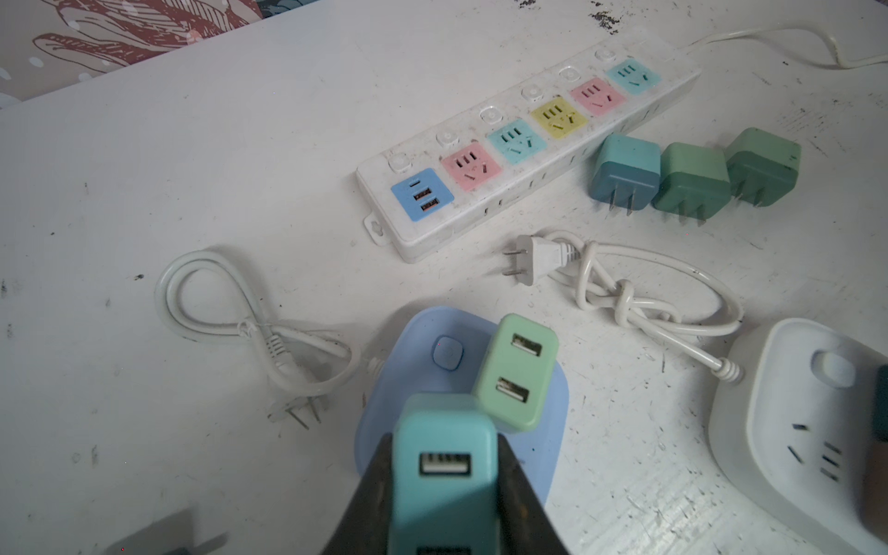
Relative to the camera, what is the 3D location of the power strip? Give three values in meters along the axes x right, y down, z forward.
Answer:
[0.062, -0.089, 0.236]
